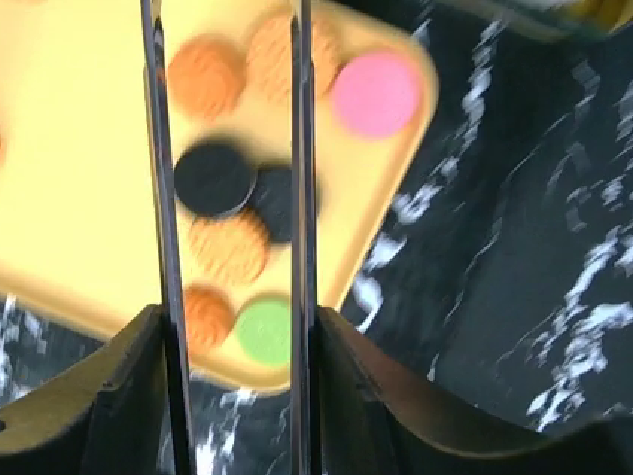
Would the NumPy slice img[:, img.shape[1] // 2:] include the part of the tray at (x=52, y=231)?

no

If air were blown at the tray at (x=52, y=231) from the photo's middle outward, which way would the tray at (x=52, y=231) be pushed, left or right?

left

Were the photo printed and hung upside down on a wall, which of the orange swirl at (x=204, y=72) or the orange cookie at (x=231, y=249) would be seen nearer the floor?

the orange swirl

